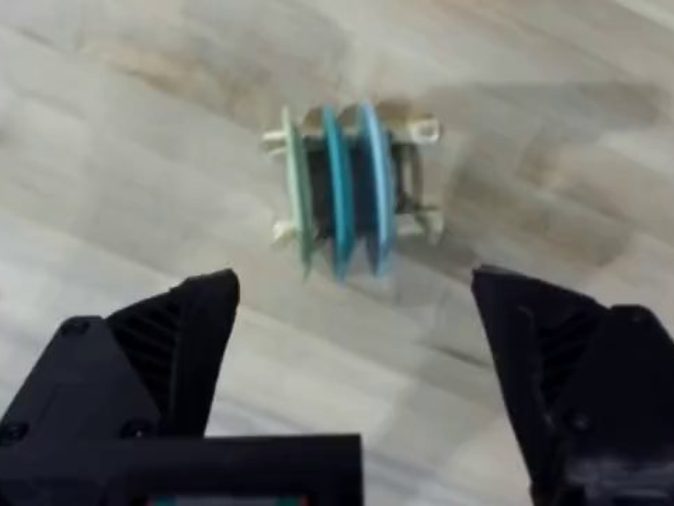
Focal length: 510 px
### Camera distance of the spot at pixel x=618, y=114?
36.5 cm

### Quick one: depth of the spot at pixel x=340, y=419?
44.1 cm

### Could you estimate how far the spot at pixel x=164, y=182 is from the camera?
40.1 cm

